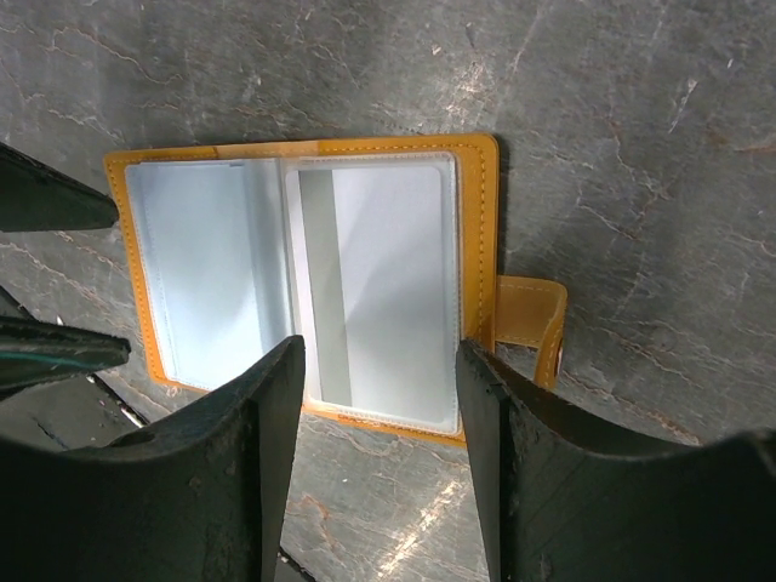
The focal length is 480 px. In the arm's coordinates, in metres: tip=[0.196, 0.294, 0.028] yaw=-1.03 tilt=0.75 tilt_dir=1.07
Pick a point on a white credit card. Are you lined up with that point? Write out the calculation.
White credit card: pixel (388, 285)
Spot straight below the gripper: (393, 337)
Offset right in the image ≈ -0.001 m
Offset up in the image ≈ 0.017 m
Image right, in the arm's axes = (cos(yaw), sin(yaw)) = (cos(-1.03), sin(-1.03)) = (0.515, -0.857)
Image up, in the arm's axes = (-sin(yaw), cos(yaw)) = (0.857, 0.515)
Move = offset right × image right + offset up × image up = -0.001 × (0.515, -0.857) + 0.017 × (0.857, 0.515) = (0.014, 0.010) m
New position = tip + move = (0.196, 0.294) + (0.014, 0.010) = (0.210, 0.304) m
Length of the move = √(0.014² + 0.010²) = 0.017 m
Lined up (within 0.02 m)? 0.017 < 0.02, so yes
